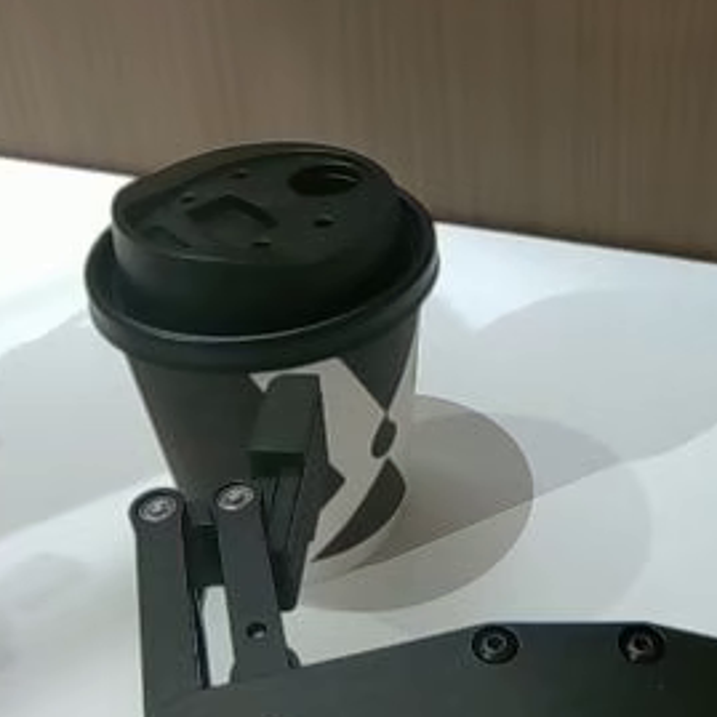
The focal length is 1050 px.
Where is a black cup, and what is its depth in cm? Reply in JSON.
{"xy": [257, 262], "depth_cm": 24.7}
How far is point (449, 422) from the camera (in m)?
0.363
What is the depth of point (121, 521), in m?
0.325
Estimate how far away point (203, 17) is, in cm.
46.0
